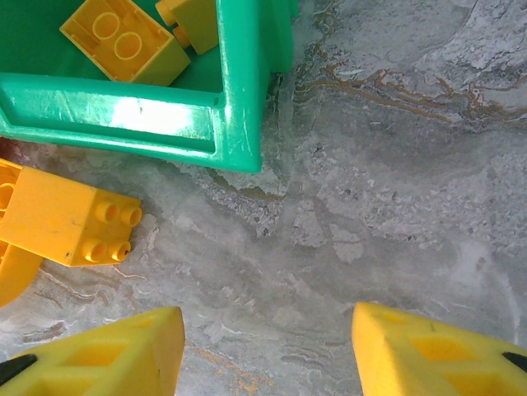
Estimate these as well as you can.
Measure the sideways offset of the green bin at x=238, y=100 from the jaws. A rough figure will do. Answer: Left by 1 cm
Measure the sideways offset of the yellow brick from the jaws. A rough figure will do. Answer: Left by 8 cm
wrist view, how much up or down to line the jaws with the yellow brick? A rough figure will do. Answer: Up by 1 cm
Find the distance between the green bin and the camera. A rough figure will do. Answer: 10 cm
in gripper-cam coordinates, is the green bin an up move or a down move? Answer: Up
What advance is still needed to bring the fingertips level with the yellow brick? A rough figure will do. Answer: 4 cm
